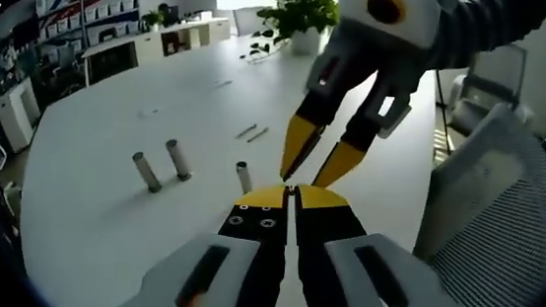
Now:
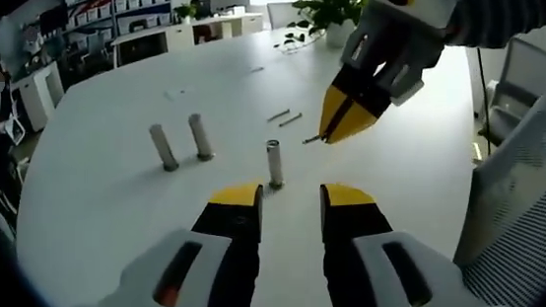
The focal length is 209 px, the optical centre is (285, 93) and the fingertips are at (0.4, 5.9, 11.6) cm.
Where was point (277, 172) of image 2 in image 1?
[248, 188]
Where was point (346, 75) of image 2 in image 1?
[313, 103]
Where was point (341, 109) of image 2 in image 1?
[308, 142]
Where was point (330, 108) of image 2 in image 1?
[295, 141]
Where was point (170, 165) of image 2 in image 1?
[153, 187]
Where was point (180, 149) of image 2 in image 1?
[162, 172]
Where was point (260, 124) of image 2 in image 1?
[230, 141]
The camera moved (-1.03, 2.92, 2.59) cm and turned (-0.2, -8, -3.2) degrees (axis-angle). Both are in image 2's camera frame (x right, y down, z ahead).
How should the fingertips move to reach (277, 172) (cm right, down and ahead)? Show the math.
Match in image 1: (248, 188)
Lens distortion: too large to triangulate
Estimated depth ≈ 21.6 cm
Right of the camera ≈ -0.9 cm
Down from the camera ≈ 8.6 cm
From the fingertips = (right, down, depth) - fingertips = (-0.9, 8.6, 21.6) - (0.4, 5.9, 11.6) = (-1.3, 2.7, 10.0) cm
Between the fingers? no
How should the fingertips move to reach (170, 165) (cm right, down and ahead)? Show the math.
Match in image 1: (153, 187)
Lens distortion: too large to triangulate
Estimated depth ≈ 23.9 cm
Right of the camera ≈ -15.7 cm
Down from the camera ≈ 9.7 cm
From the fingertips = (right, down, depth) - fingertips = (-15.7, 9.7, 23.9) - (0.4, 5.9, 11.6) = (-16.1, 3.8, 12.3) cm
Between the fingers? no
